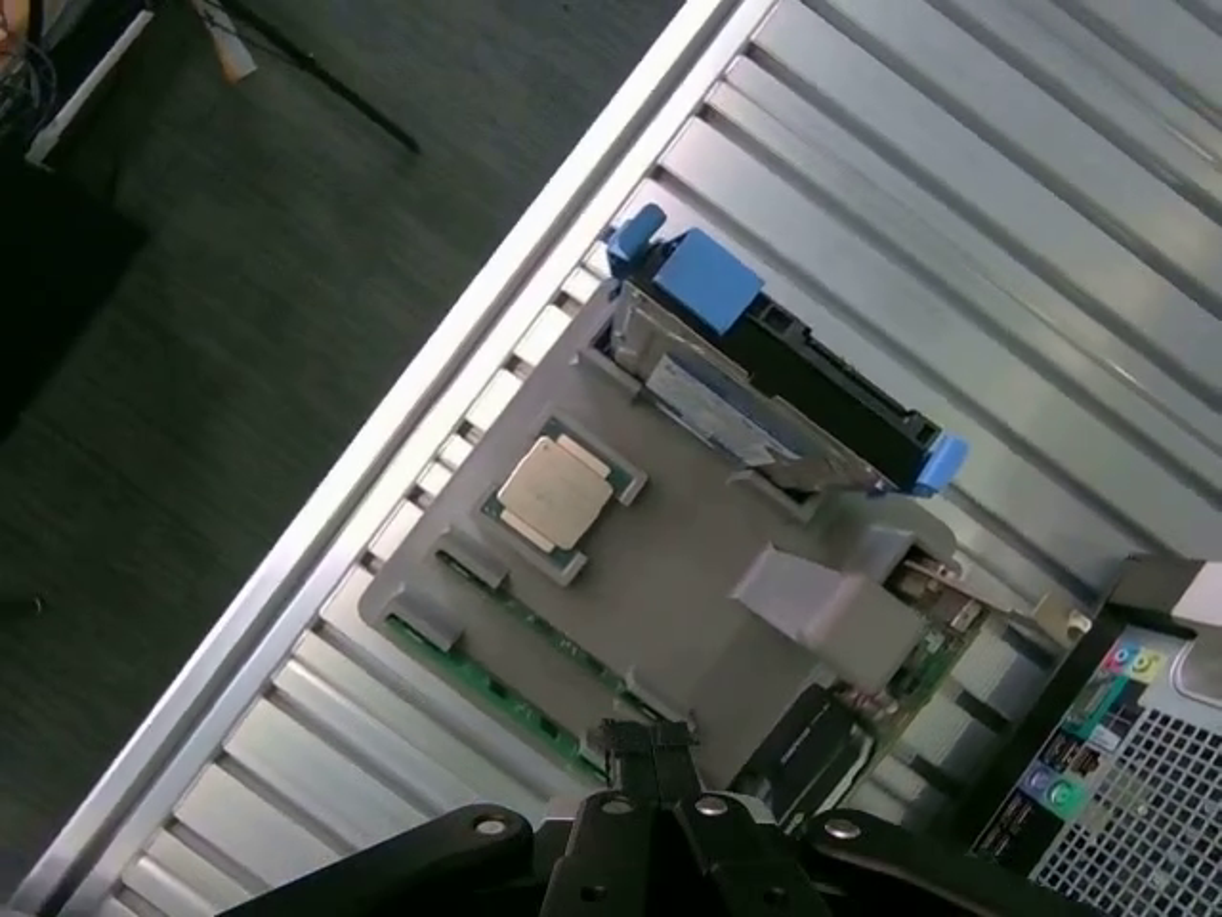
The estimated width of the square processor chip at column 556, row 493 is 4 cm.
Seen from the camera, the ram at column 501, row 692 lies at a depth of 35 cm.
The nearer to the camera, of the slatted metal table at column 915, row 172 and the computer case at column 1125, row 801, is the computer case.
